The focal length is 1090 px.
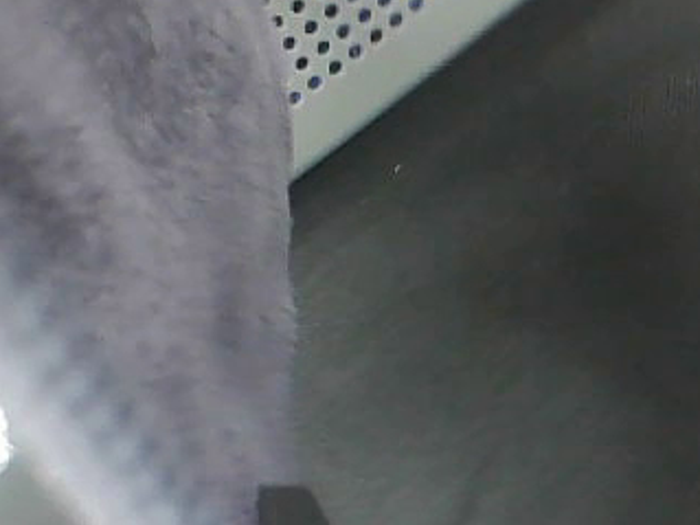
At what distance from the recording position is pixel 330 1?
38.1cm

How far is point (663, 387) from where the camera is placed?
10.99 inches

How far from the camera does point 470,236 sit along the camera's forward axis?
0.358 metres

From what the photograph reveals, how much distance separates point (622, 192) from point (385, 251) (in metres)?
0.082

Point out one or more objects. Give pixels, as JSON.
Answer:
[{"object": "towel", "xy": [91, 126]}]

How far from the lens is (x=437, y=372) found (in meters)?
0.324

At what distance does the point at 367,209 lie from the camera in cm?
40.1

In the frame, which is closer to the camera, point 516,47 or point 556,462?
point 556,462

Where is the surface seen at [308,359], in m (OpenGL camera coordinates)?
(-0.014, -0.032, -0.359)

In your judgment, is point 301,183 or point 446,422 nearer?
point 446,422

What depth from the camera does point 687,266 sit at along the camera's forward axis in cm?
30.3

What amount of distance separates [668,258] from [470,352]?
0.059m

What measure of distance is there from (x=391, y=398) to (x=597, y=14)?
0.556 ft

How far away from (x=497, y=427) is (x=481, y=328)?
0.038 m

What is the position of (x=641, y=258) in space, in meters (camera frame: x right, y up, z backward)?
(0.080, 0.001, -0.313)

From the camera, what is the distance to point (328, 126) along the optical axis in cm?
41.5

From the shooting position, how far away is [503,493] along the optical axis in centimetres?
28.2
